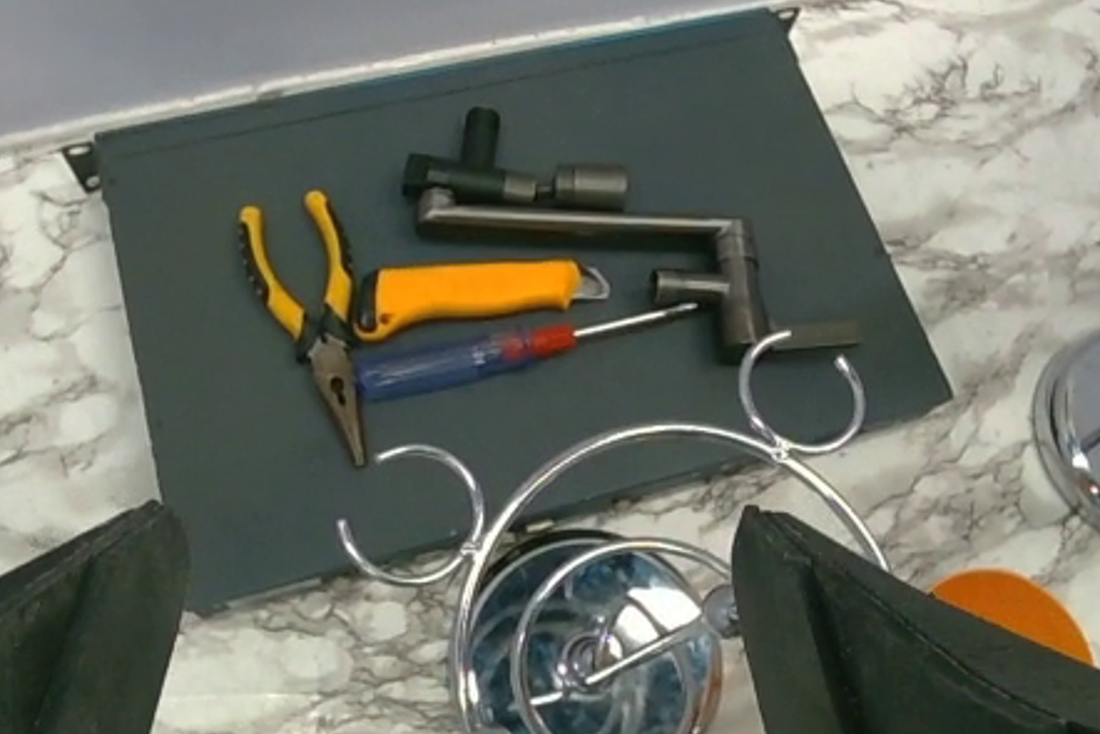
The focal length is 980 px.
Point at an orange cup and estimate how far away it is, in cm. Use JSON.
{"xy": [1004, 598], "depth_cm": 41.0}
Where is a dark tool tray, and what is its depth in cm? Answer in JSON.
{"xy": [705, 108], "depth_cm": 61.5}
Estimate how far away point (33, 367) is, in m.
0.568
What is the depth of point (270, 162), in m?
0.574
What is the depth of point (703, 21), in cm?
63.9
